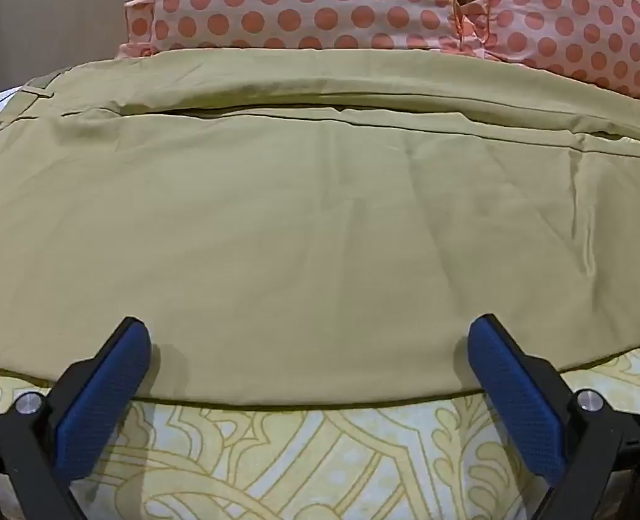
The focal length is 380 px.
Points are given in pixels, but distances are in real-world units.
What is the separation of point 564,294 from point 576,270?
0.02 metres

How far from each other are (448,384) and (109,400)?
0.10 metres

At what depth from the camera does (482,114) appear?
27.1 centimetres

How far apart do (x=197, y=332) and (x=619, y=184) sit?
0.27 m

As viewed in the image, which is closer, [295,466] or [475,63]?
[295,466]

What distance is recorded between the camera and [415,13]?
39.0 cm

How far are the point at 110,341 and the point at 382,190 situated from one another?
14.3 cm

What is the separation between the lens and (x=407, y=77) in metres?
0.33

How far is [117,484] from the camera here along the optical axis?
81 mm

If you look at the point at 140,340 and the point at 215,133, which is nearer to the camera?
the point at 140,340

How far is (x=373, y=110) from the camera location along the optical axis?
26.7cm

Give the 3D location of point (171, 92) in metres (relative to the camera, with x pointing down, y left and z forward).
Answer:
(-0.128, 0.116, 0.261)

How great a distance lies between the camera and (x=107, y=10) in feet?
1.58

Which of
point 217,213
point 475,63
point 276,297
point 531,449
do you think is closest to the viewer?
point 531,449

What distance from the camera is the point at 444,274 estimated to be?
0.14m

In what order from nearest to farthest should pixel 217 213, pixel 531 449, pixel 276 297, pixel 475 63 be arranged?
pixel 531 449 → pixel 276 297 → pixel 217 213 → pixel 475 63

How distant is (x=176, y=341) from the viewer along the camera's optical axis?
0.12m

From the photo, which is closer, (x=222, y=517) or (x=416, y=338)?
(x=222, y=517)

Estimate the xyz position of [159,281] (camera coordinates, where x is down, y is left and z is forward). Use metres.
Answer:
(0.009, 0.063, 0.141)

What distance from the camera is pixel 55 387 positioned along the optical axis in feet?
0.23

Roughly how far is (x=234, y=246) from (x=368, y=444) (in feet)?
0.32

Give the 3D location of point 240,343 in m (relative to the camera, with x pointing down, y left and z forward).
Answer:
(0.028, 0.026, 0.122)

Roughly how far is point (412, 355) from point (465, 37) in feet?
1.51
